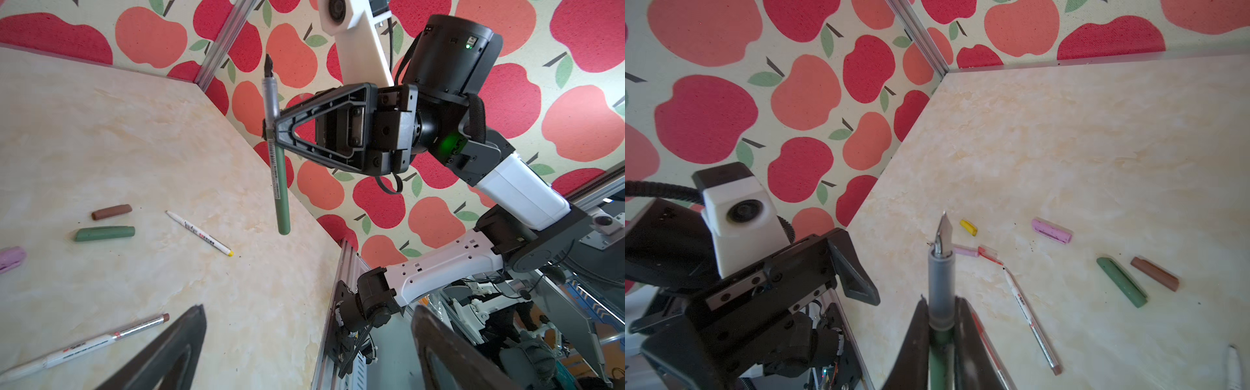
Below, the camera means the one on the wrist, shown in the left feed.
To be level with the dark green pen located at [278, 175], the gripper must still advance 9 cm.
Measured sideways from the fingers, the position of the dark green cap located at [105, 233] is 26 cm left.
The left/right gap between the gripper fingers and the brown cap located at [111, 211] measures 27 cm left.
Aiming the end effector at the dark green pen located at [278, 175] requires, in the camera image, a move up.
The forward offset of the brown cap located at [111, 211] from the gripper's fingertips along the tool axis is 20 cm.
